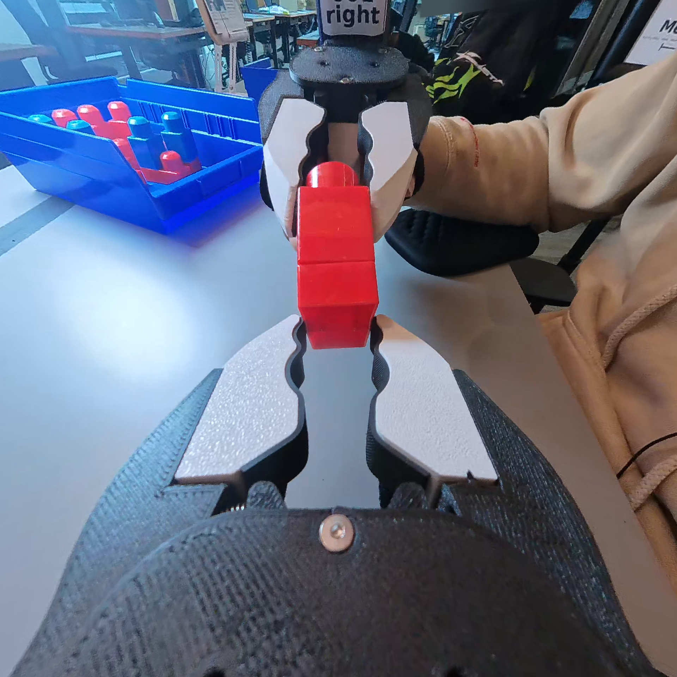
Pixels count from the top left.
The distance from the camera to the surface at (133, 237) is 342 mm.
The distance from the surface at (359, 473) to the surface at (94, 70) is 4378 mm.
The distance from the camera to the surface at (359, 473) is 177 mm.
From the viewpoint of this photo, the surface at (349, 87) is 165 mm away.
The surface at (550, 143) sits 277 mm from the camera.
